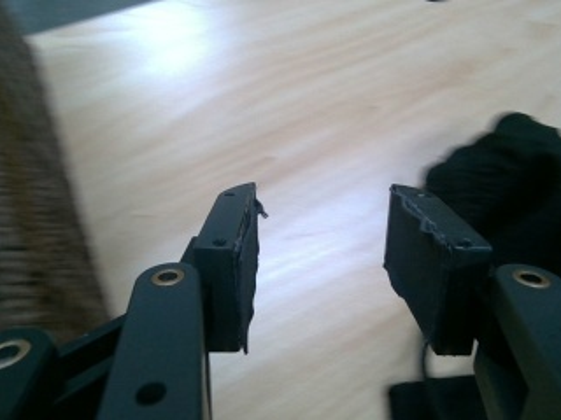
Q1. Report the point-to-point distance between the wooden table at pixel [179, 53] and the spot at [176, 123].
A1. 7.1 cm.

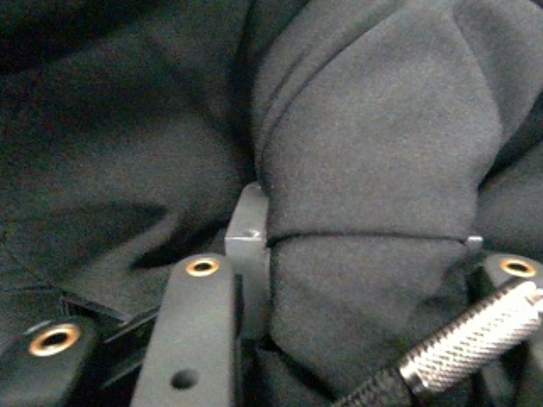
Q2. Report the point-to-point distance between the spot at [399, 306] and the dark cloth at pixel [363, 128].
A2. 3.7 cm.

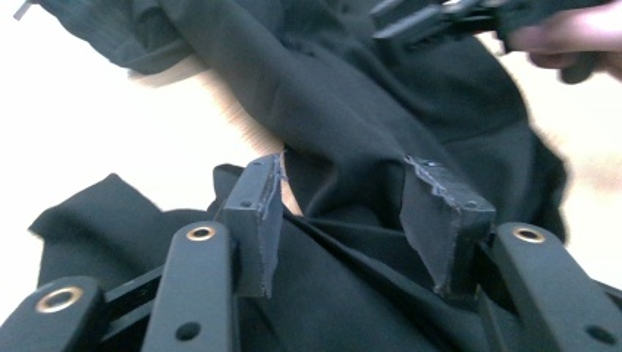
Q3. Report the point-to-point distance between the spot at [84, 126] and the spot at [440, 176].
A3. 22.8 cm.

